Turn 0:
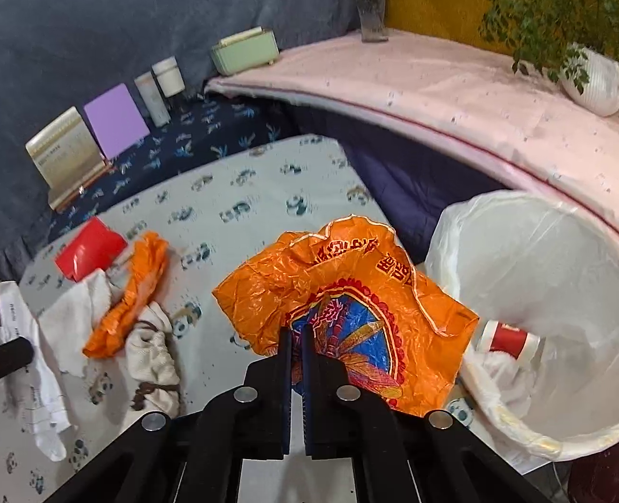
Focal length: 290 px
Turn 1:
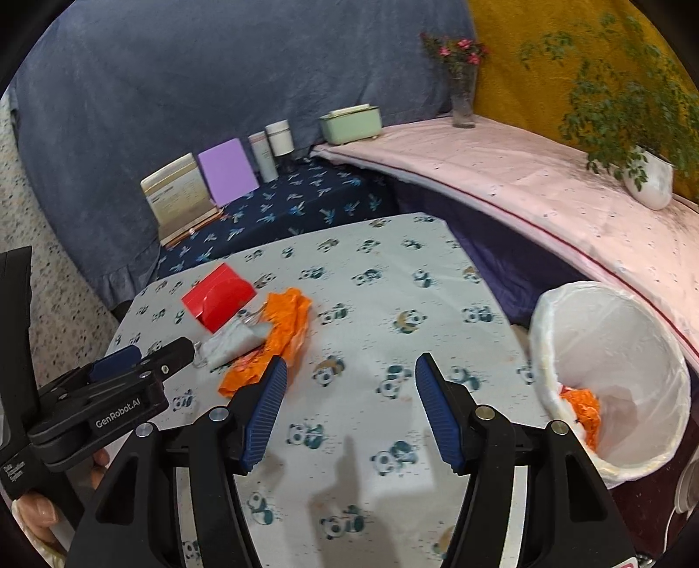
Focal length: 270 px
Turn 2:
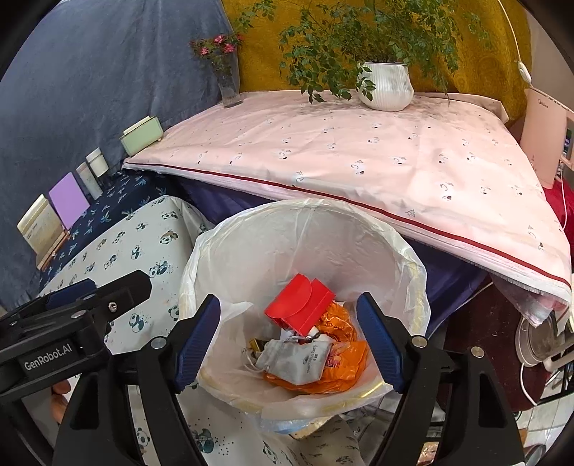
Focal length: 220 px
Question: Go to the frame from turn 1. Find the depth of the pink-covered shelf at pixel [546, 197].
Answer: About 372 mm.

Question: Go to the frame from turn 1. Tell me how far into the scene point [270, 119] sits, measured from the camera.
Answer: About 790 mm.

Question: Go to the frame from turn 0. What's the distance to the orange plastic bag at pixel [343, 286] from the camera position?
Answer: About 132 mm.

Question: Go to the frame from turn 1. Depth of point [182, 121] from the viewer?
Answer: About 630 mm.

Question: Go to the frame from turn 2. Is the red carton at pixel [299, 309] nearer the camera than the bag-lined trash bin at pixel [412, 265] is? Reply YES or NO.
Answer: NO.

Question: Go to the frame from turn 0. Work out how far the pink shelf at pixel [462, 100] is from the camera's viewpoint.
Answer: About 369 mm.

